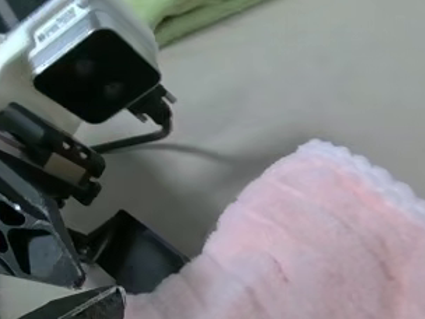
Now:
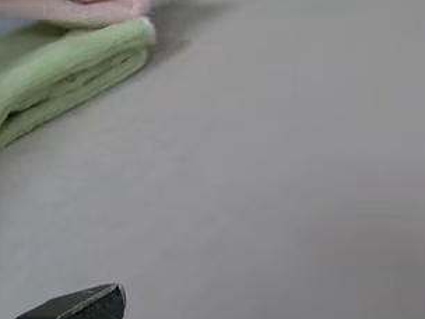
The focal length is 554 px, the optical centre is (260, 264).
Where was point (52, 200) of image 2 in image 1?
[208, 101]
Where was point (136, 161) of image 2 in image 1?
[294, 71]
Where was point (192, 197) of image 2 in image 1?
[356, 109]
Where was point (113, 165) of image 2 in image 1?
[270, 74]
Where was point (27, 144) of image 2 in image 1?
[178, 49]
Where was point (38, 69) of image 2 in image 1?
out of view
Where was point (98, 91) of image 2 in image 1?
[251, 4]
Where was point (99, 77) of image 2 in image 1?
out of view
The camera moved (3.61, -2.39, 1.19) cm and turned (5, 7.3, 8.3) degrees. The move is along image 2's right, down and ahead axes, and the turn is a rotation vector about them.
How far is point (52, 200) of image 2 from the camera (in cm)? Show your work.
In image 1: (208, 101)
Lens distortion: small
With the camera's turn undone = (208, 101) rotated by (-5, -7.3, -8.3) degrees = (118, 163)
Parallax in x = 118 - 52 = 66 px
Pixels from centre = 118 - 260 = -142 px
Depth = (focal length × move right - pixels from centre × move ahead) / parallax = (554 × 3.61 - (-142) × 1.19) / 66 = (1999.94 - (-168.98)) / 66 = 2168.92 / 66 = 32.9 cm
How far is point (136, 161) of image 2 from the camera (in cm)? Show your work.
In image 1: (294, 71)
Lens distortion: small
With the camera's turn undone = (294, 71) rotated by (-5, -7.3, -8.3) degrees = (199, 125)
Parallax in x = 199 - 136 = 63 px
Pixels from centre = 199 - 260 = -61 px
Depth = (focal length × move right - pixels from centre × move ahead) / parallax = (554 × 3.61 - (-61) × 1.19) / 63 = (1999.94 - (-72.59)) / 63 = 2072.53 / 63 = 32.9 cm
